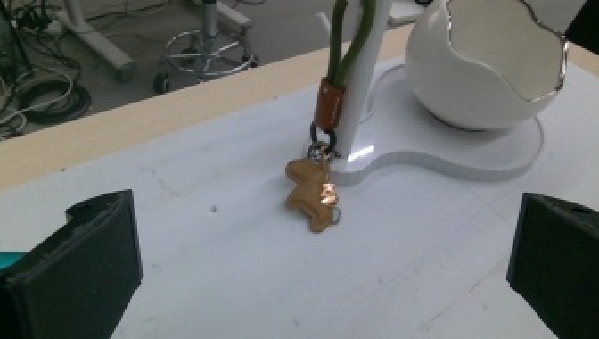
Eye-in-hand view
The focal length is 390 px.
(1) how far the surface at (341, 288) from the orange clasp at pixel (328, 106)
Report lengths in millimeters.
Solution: 123 millimeters
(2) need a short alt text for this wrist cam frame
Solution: A brown animal-shaped charm on a green cord hangs by a white stand holding a white bowl, seen between two black gripper fingers.
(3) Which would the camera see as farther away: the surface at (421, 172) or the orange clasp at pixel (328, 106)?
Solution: the surface at (421, 172)
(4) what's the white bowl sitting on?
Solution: It's sitting on the wavy-edged base of the white stand.
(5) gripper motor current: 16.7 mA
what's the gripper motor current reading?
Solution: 16.7 mA
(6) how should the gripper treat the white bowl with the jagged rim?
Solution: Grip it gently and avoid knocking the rim, since it looks like it could chip.
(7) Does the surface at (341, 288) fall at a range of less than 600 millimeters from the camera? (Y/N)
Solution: Y
